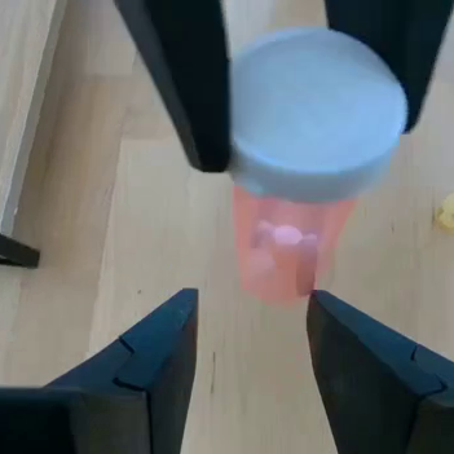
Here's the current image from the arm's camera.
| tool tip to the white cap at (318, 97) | 2.4 in |
